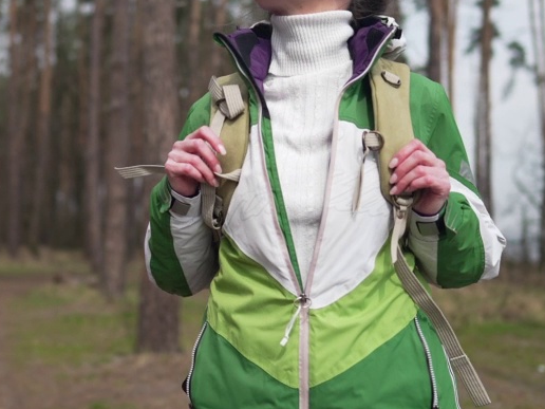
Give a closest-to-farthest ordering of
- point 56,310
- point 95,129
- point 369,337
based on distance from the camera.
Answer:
1. point 369,337
2. point 56,310
3. point 95,129

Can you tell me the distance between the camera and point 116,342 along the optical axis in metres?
11.5

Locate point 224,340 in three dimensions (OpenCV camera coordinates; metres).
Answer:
(-0.10, 0.27, 2.01)

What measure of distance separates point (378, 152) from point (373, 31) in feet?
0.92

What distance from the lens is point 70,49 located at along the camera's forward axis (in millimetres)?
42533

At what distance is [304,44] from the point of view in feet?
7.06

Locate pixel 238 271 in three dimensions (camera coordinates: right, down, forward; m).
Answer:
(-0.07, 0.14, 2.05)

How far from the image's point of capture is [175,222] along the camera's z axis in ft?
6.85

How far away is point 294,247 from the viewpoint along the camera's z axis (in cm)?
202

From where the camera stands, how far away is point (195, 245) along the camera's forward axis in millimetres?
2129

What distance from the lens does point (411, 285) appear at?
6.75 ft

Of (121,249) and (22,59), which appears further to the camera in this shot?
(22,59)

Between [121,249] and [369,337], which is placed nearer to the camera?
[369,337]

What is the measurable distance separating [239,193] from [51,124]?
4415cm

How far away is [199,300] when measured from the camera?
17.8 m

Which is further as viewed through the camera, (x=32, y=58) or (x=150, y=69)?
(x=32, y=58)

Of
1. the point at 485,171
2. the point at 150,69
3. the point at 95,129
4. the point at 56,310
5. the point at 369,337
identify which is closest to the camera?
the point at 369,337

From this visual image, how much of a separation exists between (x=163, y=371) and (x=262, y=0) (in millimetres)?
7770

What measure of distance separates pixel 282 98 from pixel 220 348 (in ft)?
1.78

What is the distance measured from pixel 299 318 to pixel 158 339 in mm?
8472

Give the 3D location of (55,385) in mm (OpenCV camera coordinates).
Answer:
(-1996, 1662, 9104)

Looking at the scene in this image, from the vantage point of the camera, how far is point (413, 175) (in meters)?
1.93

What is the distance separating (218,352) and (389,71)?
2.23 feet
